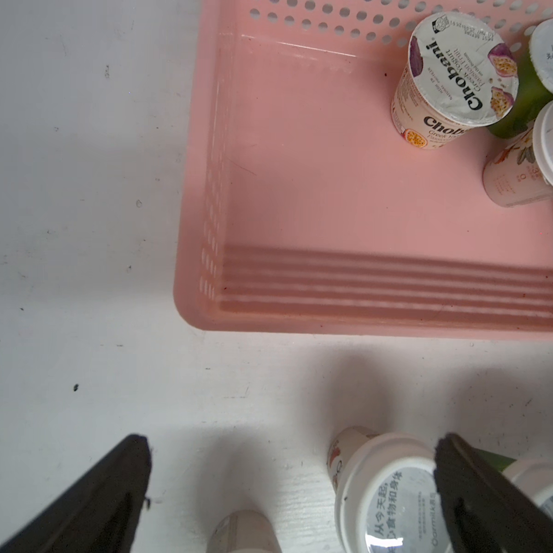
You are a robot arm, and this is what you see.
how far ahead of the gripper tips is the pink basket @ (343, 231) along its axis
Answer in cm. Number only.
18.5
To center the Chobani yogurt @ (456, 89) on the gripper's axis, what sideways and vertical motion is required (cm)?
12.4 to the right, 9.7 up
Would the gripper have to move left or right to meet the pink basket?
right
The Chobani yogurt @ (456, 89): how far in front of the fingers, along the direction the hand points (cm)? Number only.
20.6
